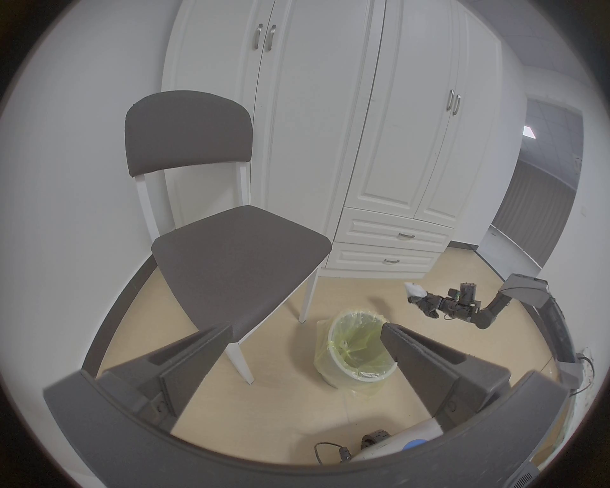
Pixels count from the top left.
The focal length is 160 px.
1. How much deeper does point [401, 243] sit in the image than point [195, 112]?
about 53.2 cm
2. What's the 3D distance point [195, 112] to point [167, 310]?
about 79.4 cm
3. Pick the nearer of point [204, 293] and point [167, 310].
point [204, 293]
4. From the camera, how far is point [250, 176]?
about 60.2 cm
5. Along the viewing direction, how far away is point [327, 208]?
about 70.6 cm
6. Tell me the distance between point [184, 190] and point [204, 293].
about 57.6 cm
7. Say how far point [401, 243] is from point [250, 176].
about 82.9 cm
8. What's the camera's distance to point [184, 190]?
about 59.4 cm
